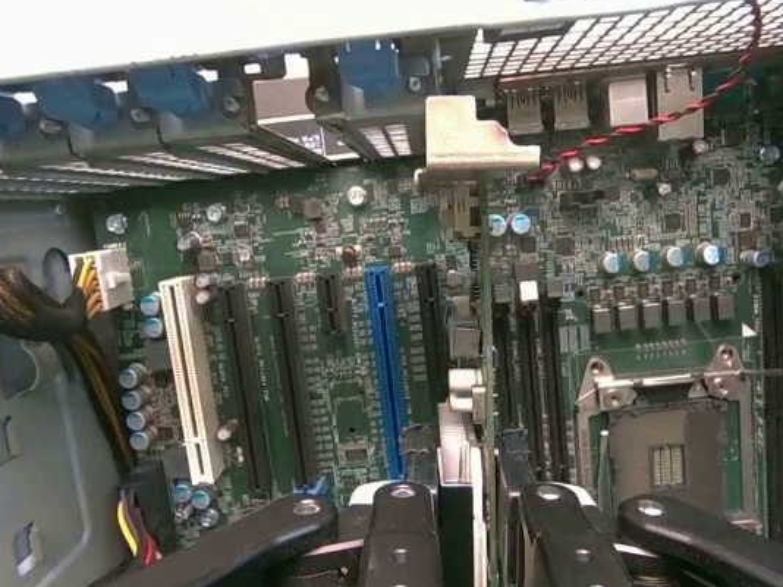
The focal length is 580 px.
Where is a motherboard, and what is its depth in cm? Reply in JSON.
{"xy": [295, 335], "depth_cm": 23.7}
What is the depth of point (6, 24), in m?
0.085
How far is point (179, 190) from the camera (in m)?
0.236
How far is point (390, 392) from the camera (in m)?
0.239
